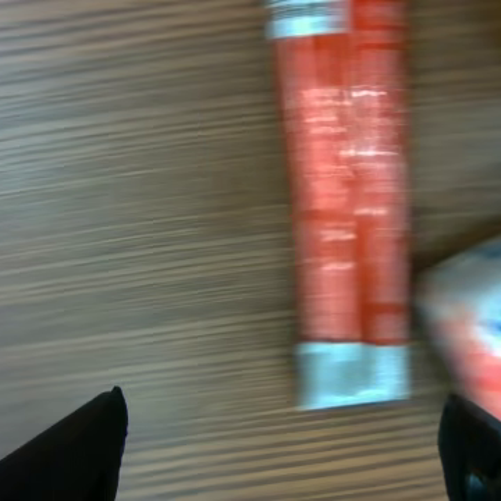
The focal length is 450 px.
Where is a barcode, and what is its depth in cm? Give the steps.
Pixel: (324, 21)
Endpoints: (272, 19), (344, 19)
Size in pixels = 344 − 272 = 72 px
True size ≈ 1.7 cm
Distance from the camera = focal length × true size ÷ size in pixels = 450 × 1.7 ÷ 72 = 10.6 cm
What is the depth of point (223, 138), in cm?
12.5
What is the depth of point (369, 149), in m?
0.11
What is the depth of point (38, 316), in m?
0.14
